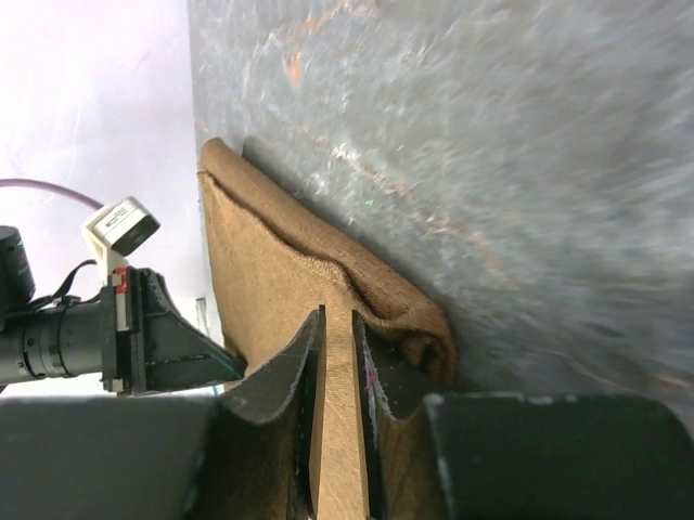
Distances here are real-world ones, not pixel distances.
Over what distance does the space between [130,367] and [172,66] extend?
0.327 m

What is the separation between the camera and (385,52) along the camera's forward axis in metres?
0.119

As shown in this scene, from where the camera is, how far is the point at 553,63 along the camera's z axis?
7.5 cm

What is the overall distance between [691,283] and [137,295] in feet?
1.135

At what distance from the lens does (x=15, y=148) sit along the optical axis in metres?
0.447

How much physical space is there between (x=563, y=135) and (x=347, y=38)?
0.088 m

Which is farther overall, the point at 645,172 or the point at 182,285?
the point at 182,285

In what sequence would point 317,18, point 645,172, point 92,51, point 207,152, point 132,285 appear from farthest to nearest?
point 92,51
point 132,285
point 207,152
point 317,18
point 645,172

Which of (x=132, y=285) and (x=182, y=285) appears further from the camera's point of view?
(x=182, y=285)

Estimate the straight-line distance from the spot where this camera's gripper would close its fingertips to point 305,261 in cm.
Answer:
3.5

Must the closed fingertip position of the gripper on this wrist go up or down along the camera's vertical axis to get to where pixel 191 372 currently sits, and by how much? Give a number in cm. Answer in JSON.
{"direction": "down", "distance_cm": 6.8}

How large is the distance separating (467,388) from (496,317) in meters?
0.025

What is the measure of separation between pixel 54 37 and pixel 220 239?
30.4 cm

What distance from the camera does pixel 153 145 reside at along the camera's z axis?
19.88 inches

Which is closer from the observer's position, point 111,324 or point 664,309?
point 664,309

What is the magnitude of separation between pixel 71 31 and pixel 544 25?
48.0 centimetres

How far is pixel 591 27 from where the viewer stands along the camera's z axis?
6.8cm

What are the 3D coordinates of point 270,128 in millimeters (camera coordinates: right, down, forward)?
(-39, -69, 220)

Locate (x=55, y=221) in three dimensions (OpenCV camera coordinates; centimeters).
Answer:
(-35.3, -4.8, 51.2)

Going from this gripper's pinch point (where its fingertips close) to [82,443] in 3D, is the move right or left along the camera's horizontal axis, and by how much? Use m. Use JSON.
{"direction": "left", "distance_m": 0.018}

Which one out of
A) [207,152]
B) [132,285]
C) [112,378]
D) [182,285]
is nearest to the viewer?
[207,152]

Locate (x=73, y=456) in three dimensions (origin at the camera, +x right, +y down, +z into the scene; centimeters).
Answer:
(-2.0, 1.5, 3.1)

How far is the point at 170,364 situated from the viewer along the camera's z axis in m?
0.336

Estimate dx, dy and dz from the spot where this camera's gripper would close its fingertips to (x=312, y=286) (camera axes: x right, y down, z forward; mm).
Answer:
(-12, -10, 28)

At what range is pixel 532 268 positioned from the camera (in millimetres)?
86

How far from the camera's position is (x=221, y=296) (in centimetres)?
32.3

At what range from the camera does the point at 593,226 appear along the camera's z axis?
7.3 centimetres
